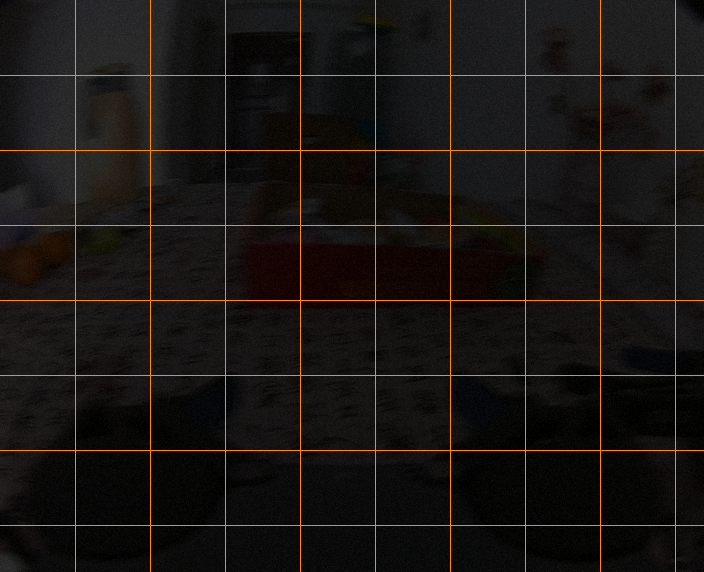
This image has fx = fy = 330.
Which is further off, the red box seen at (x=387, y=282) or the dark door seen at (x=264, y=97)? The dark door lies farther out.
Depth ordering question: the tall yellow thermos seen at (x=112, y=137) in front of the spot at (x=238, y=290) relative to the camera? no
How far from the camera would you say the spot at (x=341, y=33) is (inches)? 91.0 inches or so.
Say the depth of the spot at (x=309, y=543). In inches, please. 1.6 inches from the camera.
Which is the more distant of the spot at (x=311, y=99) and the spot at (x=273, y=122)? The farther one is the spot at (x=311, y=99).
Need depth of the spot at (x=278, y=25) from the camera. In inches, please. About 131.0 inches.
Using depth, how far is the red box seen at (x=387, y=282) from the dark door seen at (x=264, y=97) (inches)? Roughly 185.4 inches.
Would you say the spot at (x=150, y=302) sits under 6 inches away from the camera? no
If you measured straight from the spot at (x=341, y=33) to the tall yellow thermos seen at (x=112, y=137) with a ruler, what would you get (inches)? They're about 110.5 inches apart.
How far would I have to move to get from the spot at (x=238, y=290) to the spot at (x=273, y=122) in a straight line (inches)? About 40.1 inches, straight-line.
